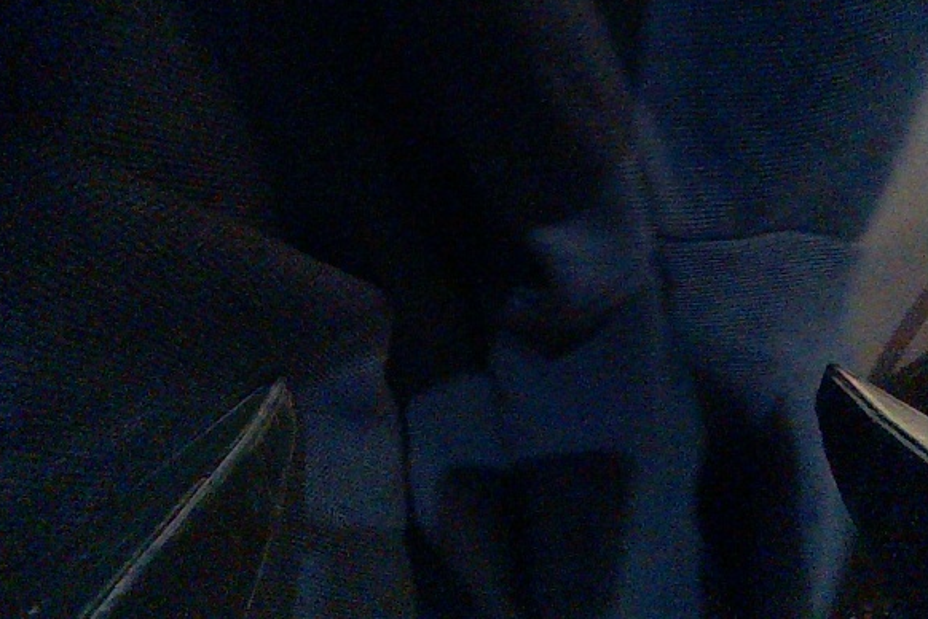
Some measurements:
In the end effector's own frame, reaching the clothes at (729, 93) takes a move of 0.028 metres to the right, 0.042 metres up and 0.018 metres forward.
